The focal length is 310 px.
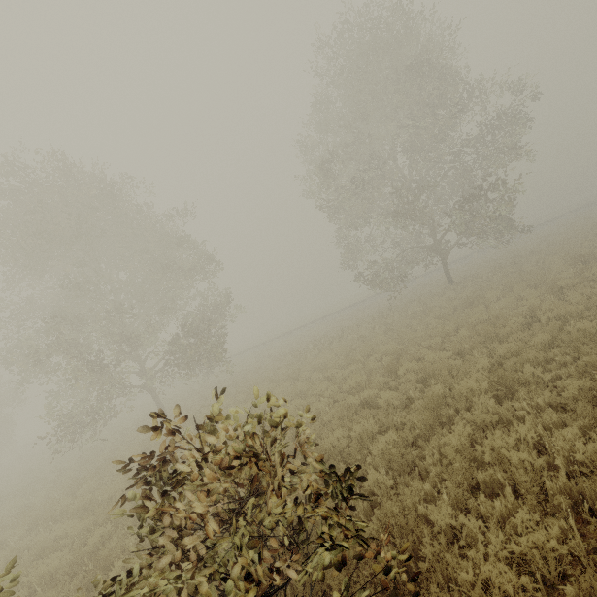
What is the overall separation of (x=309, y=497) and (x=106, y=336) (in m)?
17.3

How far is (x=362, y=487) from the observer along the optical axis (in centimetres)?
561

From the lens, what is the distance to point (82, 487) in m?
12.1

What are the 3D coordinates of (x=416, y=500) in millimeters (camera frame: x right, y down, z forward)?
(1814, 3099, 4818)

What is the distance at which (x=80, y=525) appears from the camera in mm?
8410

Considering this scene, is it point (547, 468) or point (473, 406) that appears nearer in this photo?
point (547, 468)

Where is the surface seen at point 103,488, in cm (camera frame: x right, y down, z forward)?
(-710, 693, 1133)

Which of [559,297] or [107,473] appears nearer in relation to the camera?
[559,297]

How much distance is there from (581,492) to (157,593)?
4.96 metres

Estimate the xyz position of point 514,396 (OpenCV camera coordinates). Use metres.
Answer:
(4.62, 2.11, 6.73)

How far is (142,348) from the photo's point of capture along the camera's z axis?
2391cm

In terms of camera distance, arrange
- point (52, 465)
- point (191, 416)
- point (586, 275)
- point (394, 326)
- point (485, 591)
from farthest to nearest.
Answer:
point (52, 465) → point (394, 326) → point (191, 416) → point (586, 275) → point (485, 591)

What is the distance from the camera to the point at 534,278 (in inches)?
570

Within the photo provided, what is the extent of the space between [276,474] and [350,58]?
22.2 metres

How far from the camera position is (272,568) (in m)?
2.65

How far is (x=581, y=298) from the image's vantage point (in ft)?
30.9

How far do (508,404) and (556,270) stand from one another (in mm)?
11786

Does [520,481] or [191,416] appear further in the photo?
[191,416]

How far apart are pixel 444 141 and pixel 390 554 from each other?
20.1 metres

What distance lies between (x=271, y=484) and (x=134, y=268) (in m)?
22.5

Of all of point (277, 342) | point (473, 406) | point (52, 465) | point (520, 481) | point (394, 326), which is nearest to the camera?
point (520, 481)
